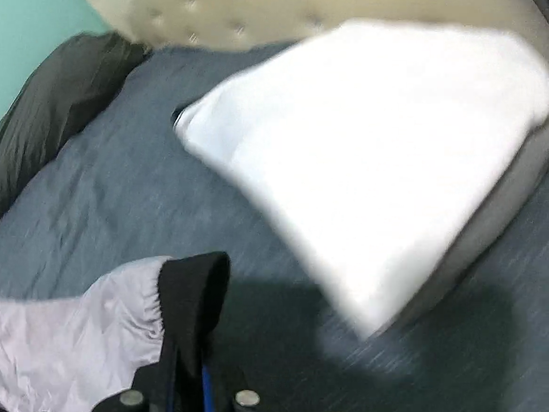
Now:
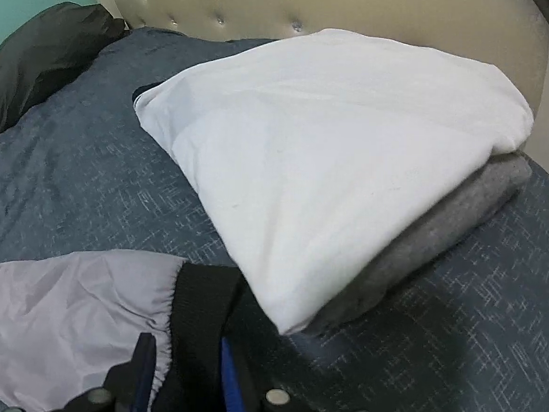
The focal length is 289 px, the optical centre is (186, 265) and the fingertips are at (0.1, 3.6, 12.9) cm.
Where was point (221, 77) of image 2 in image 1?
[260, 86]
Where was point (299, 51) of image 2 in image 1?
[330, 50]
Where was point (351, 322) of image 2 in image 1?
[424, 317]
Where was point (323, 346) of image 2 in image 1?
[400, 345]
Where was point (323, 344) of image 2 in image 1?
[399, 342]
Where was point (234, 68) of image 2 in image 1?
[269, 76]
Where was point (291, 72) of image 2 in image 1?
[328, 76]
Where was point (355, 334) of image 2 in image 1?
[428, 328]
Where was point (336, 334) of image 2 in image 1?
[412, 330]
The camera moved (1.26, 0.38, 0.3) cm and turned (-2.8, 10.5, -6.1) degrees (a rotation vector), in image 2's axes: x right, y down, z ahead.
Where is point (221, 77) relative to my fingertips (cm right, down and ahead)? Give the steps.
Same point in image 1: (260, 86)
Lens distortion: too large to triangulate
Depth by eye ≈ 19.7 cm
Right of the camera ≈ 2.8 cm
Down from the camera ≈ -15.2 cm
Offset = (right, down, depth) − fingertips = (2.8, -15.2, 19.7) − (0.1, 3.6, 12.9) = (2.7, -18.8, 6.8) cm
Between the fingers? no
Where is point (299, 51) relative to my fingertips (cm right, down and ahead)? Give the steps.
Same point in image 1: (330, 50)
Lens distortion: too large to triangulate
Depth by eye ≈ 17.4 cm
Right of the camera ≈ 9.2 cm
Down from the camera ≈ -17.4 cm
Offset = (right, down, depth) − fingertips = (9.2, -17.4, 17.4) − (0.1, 3.6, 12.9) = (9.1, -21.0, 4.5) cm
Between the fingers? no
